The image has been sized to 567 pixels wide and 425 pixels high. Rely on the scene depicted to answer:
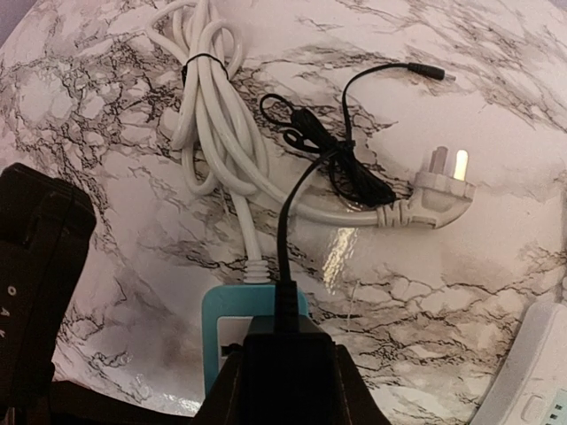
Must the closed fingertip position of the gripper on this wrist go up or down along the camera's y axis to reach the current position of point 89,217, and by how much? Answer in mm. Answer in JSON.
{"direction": "up", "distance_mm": 50}

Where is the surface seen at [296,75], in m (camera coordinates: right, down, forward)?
(0.014, -0.091, 0.193)

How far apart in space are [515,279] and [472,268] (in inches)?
1.38

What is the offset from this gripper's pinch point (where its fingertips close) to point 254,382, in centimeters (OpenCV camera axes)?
(-0.7, -0.3, -1.6)

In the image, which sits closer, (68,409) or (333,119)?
(68,409)

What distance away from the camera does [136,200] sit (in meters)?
0.185

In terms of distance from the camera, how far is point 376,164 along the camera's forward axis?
174 millimetres

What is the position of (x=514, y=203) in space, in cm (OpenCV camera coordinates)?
(15.6, -0.5, 15.9)

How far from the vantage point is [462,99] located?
178 millimetres

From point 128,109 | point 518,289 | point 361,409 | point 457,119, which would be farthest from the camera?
point 128,109

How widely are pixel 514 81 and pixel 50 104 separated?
0.400 metres

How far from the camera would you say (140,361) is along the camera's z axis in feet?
0.531

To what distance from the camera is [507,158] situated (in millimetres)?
165

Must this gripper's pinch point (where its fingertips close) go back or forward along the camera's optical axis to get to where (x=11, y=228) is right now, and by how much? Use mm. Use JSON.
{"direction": "back", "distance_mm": 53}

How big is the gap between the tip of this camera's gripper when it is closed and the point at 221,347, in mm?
44

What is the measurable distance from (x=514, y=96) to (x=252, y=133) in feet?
0.658

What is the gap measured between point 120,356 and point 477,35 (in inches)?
14.24

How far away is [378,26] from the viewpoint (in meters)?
0.198

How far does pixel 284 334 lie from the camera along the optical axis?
3.30 inches

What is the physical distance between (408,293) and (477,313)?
4.8cm

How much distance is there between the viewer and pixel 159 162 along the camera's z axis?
189mm

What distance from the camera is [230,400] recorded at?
6.8 centimetres

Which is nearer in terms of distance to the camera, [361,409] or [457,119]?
[361,409]

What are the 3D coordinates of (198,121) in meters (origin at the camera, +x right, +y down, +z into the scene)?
(-0.043, -0.049, 0.161)

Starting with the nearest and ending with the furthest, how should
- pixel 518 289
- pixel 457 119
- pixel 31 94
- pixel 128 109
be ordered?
1. pixel 518 289
2. pixel 457 119
3. pixel 128 109
4. pixel 31 94

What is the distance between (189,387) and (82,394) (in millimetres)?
84
